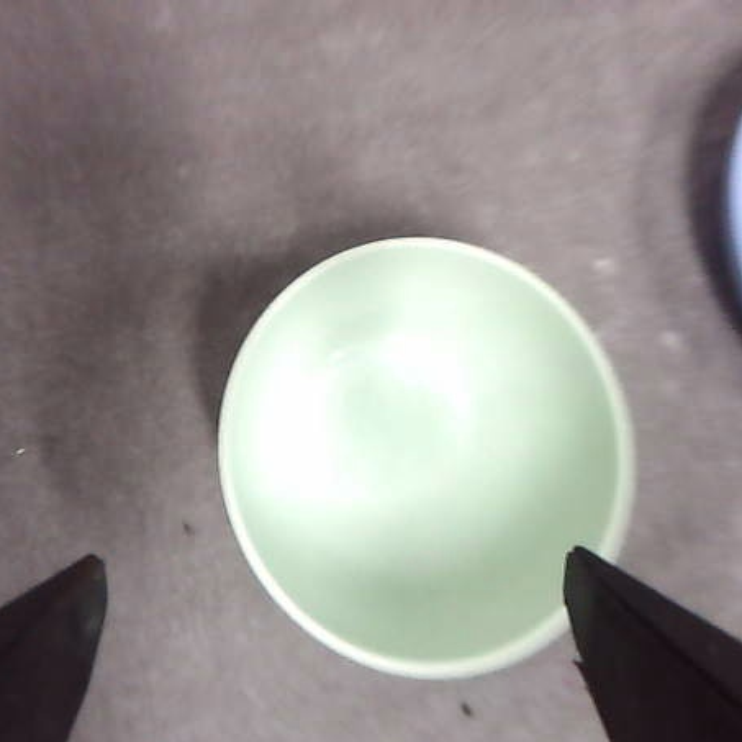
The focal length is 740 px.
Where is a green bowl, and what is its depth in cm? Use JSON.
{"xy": [426, 429], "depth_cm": 28.7}
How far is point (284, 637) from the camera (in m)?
0.273
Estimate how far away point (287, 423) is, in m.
0.267
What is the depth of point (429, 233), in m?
0.308
